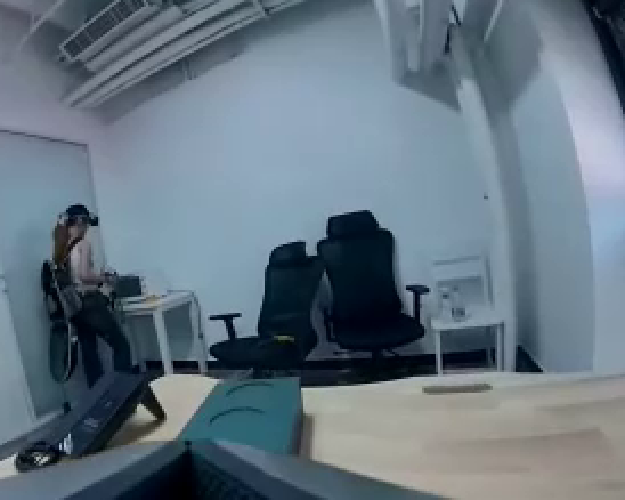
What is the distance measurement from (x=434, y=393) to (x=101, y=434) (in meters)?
0.569

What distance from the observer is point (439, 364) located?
2048 mm

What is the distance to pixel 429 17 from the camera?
1.636 metres

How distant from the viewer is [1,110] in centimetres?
193.6

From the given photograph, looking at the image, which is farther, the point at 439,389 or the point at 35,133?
the point at 35,133

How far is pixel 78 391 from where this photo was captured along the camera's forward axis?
7.306 feet

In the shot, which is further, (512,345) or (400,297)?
(400,297)

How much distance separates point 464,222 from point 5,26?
13.320 feet

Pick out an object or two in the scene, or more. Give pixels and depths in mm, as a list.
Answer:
- container (249, 409): 461 mm

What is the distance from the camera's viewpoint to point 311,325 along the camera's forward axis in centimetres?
211.6

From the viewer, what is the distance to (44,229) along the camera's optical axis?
226.6 centimetres

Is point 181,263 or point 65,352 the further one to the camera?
point 181,263

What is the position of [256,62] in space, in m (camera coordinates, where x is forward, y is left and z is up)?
(2.647, 0.379, 1.531)

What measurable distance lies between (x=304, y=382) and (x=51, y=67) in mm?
3636

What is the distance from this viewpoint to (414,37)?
1.996 metres

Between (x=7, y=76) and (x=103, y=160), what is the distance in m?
1.230

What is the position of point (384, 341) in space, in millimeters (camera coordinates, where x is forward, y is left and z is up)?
(1947, -410, -496)

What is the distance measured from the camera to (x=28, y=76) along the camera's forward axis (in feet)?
7.241
